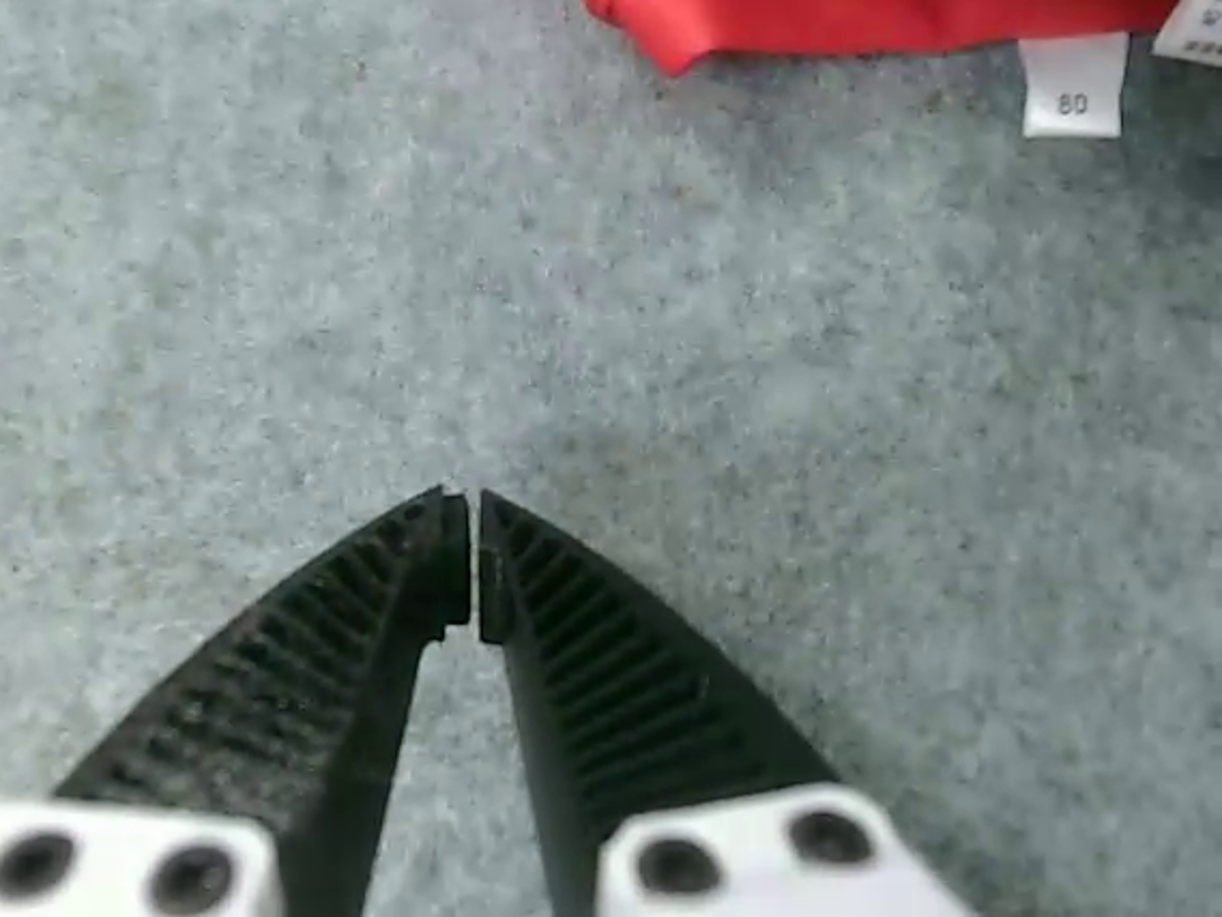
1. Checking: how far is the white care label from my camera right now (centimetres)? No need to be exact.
14 cm
